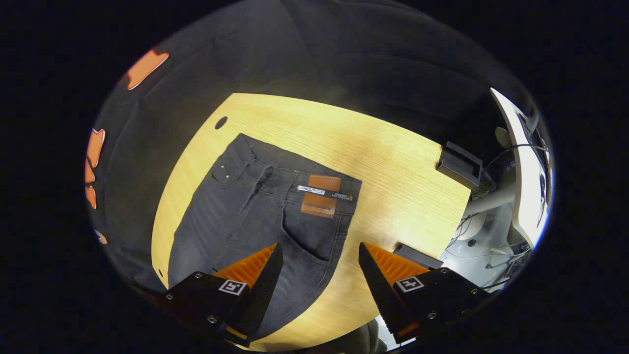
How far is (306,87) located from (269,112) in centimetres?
40.7

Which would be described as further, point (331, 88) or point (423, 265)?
point (331, 88)

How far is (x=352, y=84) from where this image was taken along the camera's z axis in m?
0.596

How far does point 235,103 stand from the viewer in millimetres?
452

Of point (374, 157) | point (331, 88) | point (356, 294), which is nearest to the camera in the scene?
point (356, 294)

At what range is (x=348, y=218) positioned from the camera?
0.636ft

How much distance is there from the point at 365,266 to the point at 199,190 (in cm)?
40.7

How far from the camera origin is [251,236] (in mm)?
220

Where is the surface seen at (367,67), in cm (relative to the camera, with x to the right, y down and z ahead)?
(20.4, -51.2, 44.2)

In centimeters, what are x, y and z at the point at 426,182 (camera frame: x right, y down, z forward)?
(16.3, 0.1, 19.2)

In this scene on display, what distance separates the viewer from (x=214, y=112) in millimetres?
485

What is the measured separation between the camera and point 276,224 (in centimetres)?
21.1

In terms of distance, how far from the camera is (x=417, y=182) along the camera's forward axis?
0.197m

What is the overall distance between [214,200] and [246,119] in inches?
10.22

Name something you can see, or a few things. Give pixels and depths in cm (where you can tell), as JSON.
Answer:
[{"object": "white panel", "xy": [521, 162]}, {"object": "pale wooden worktop", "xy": [393, 162], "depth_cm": 21.8}, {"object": "small black box", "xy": [459, 164]}]

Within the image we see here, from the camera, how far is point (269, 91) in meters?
0.585

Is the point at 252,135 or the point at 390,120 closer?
the point at 252,135
